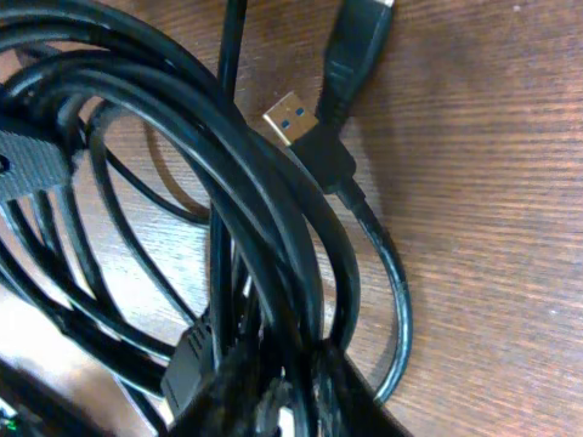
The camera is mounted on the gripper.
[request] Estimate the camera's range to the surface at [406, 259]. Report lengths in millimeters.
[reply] 136 millimeters
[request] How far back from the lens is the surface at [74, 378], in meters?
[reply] 0.359 meters
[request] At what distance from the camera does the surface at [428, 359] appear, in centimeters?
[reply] 14.2 centimeters
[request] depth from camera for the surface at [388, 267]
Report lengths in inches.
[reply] 5.3 inches
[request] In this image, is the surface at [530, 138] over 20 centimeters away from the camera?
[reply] no
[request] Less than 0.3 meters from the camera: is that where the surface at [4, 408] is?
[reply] no
